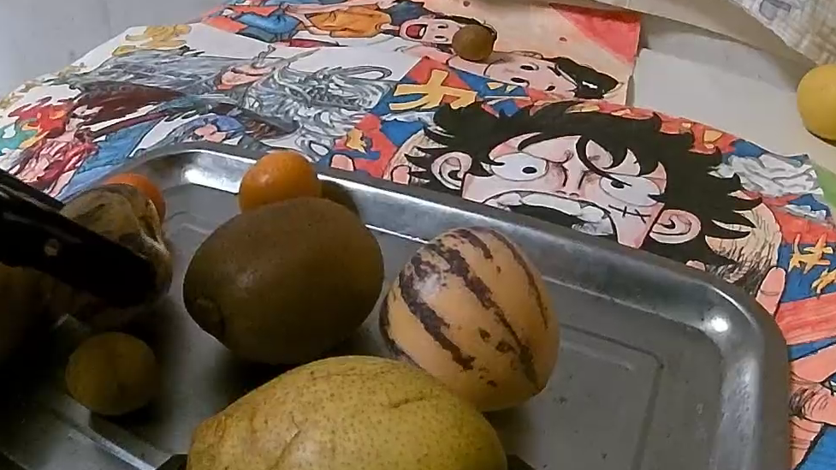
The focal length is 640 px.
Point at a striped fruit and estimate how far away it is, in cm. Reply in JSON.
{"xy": [468, 312], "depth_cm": 16.4}
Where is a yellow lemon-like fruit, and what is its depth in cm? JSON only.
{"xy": [834, 92], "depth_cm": 32.1}
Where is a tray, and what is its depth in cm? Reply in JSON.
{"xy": [663, 405], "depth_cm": 19.1}
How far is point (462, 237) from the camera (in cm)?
17.4
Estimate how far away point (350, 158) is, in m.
0.323
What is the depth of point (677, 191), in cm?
29.4
